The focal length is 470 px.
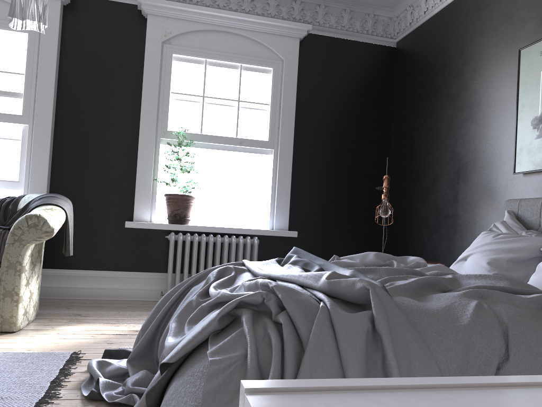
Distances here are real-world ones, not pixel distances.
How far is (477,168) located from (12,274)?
4.20m

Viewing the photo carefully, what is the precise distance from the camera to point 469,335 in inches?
71.3

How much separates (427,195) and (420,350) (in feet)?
12.9

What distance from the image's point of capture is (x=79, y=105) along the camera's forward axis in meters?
5.37

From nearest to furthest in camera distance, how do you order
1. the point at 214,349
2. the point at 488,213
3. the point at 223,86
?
the point at 214,349 → the point at 488,213 → the point at 223,86

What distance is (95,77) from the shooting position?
17.8 ft

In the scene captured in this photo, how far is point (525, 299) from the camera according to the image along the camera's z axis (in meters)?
2.11

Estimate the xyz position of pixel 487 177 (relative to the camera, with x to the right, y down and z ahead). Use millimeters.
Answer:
(2024, -333, 4393)

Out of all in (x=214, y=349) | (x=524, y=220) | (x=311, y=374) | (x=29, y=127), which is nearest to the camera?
(x=311, y=374)

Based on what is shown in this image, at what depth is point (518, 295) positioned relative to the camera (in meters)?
2.14

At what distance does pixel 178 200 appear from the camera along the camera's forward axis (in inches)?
208

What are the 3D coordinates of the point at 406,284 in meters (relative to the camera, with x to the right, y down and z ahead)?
(0.64, 0.34, 2.20)

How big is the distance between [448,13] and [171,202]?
12.2 feet

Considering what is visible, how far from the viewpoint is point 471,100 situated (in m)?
4.69

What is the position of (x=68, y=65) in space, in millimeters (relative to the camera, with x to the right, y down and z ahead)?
(-2307, -1672, 5347)

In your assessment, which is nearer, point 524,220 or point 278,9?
point 524,220

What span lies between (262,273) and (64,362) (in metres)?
1.55

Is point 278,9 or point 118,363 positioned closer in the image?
point 118,363

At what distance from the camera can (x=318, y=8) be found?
6.00m

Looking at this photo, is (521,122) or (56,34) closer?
(521,122)

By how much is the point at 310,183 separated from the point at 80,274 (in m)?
2.96

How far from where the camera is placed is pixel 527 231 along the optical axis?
3.47m

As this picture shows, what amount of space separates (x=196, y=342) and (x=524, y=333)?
1.31 metres
